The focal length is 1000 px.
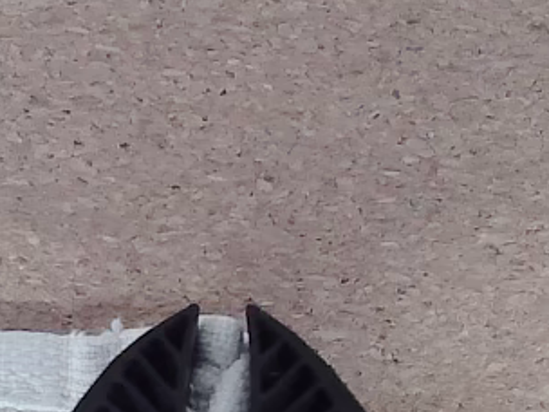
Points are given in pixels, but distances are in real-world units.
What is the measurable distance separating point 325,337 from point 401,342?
1.0 centimetres

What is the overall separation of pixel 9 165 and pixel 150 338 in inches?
1.15

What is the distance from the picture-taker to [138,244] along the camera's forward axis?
0.127 meters

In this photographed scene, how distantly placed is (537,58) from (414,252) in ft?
0.105

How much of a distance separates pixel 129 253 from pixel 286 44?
0.034m

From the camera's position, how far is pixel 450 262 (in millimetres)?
130

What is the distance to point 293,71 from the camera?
5.11 inches

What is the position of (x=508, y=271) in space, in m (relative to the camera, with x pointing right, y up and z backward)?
(0.031, -0.009, -0.130)

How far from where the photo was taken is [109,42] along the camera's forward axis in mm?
128

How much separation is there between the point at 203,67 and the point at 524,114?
0.044m

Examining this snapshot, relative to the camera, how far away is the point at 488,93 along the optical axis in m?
0.131

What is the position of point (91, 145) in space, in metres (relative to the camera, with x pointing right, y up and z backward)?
(-0.024, 0.008, -0.128)

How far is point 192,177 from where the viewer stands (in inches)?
5.05

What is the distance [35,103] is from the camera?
0.127m

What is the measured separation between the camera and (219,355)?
13.0cm

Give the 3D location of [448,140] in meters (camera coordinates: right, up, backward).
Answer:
(0.023, 0.009, -0.131)

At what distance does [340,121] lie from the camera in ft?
0.426
